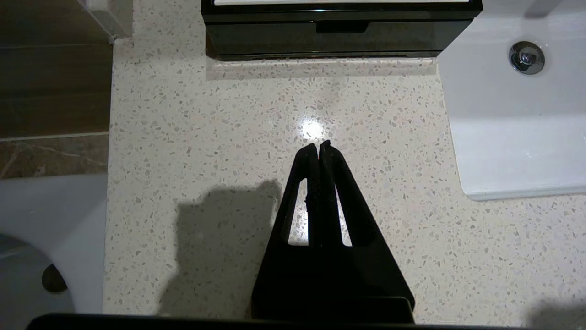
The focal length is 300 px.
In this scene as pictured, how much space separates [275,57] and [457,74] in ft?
1.072

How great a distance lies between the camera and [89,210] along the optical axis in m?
0.468

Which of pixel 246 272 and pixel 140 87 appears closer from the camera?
pixel 246 272

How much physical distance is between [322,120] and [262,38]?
0.295 ft

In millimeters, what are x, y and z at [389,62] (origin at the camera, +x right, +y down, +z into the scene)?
(96, -106, 293)

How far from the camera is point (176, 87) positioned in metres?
0.277

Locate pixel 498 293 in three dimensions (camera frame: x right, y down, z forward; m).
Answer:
(0.180, 0.108, 0.253)

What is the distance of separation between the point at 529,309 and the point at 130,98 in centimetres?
40.4

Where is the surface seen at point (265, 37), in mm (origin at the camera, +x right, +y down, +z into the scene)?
(-23, -111, 249)

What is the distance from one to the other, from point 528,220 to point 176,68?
0.359 meters

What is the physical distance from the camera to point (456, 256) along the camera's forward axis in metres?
0.258

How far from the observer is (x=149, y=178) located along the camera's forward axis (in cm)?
25.9

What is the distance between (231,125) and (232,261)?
12.0 cm

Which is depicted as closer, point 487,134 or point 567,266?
point 567,266

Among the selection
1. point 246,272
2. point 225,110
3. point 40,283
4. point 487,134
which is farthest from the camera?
point 40,283

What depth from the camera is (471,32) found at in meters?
0.460

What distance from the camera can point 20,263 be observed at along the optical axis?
814mm

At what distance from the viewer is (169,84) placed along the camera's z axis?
0.277m

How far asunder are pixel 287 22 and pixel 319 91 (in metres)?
0.073

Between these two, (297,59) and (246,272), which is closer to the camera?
(246,272)

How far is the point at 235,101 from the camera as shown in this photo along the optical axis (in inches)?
10.91

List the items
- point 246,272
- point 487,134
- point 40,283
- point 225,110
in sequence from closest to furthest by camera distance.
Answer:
point 246,272, point 225,110, point 487,134, point 40,283

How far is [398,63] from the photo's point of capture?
0.293 metres
